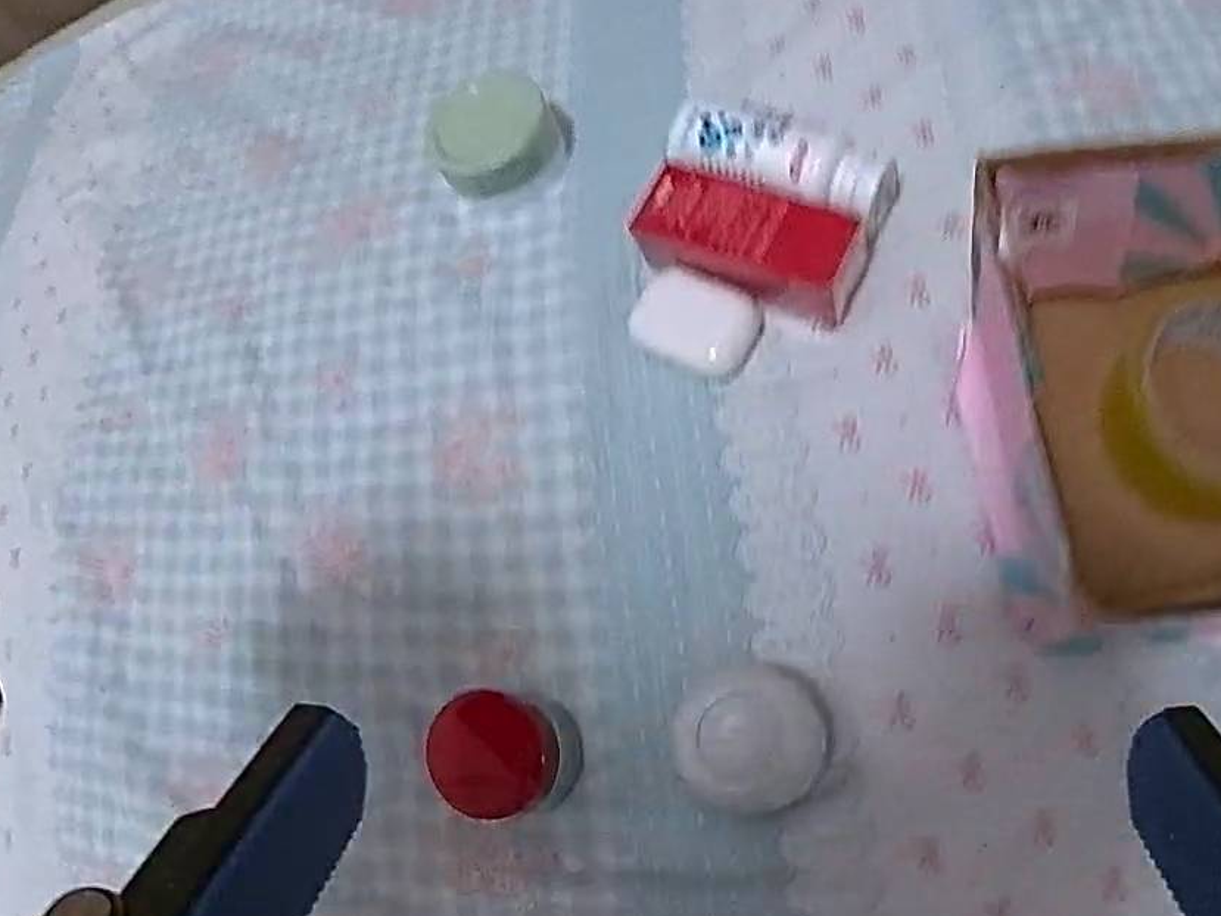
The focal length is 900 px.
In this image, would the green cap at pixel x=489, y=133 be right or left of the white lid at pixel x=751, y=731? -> left
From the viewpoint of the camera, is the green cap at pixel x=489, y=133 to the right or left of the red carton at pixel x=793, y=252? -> left
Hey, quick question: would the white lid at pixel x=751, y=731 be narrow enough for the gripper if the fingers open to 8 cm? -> yep
